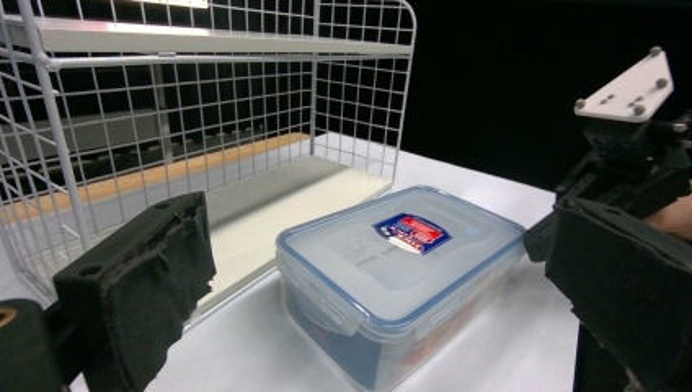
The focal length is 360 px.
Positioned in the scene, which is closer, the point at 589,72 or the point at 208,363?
the point at 208,363

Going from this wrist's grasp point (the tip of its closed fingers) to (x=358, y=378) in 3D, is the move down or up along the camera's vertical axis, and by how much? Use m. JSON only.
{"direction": "down", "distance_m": 0.109}

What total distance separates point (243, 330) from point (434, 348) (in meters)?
0.141

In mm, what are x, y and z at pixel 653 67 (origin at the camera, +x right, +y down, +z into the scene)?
(237, -99, 271)

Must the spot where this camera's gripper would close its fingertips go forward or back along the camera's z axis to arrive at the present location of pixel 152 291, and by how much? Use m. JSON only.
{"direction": "back", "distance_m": 0.046}

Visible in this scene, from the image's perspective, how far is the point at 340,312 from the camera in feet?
0.704

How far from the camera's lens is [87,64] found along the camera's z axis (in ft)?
0.504

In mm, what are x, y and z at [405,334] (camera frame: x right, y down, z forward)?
(33, 75, 194)

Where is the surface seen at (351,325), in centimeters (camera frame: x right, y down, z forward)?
(0.3, 7.7, 20.9)

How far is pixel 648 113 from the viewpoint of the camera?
245mm

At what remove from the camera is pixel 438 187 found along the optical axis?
550mm

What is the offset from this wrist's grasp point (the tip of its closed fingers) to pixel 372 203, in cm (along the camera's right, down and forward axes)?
(1.5, -0.1, 21.0)

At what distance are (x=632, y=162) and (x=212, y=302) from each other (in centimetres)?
35.1

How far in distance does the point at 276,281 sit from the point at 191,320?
78 mm

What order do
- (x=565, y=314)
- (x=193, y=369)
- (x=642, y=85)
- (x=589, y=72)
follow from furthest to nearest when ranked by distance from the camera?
(x=589, y=72) > (x=565, y=314) > (x=642, y=85) > (x=193, y=369)

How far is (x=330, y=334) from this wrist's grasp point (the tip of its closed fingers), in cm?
15.0

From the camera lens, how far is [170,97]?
1.586 feet

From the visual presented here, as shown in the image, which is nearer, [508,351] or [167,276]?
[167,276]

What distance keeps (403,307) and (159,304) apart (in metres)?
0.158

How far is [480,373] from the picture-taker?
24.9cm

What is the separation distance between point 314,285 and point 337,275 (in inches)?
0.65

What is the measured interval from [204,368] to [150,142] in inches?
14.39

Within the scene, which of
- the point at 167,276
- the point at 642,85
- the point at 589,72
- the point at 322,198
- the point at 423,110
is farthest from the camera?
the point at 423,110

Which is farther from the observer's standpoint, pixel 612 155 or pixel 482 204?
pixel 482 204

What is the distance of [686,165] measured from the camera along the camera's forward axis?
0.258 metres

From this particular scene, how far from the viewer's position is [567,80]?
68.1cm

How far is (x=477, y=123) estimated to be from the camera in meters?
0.785
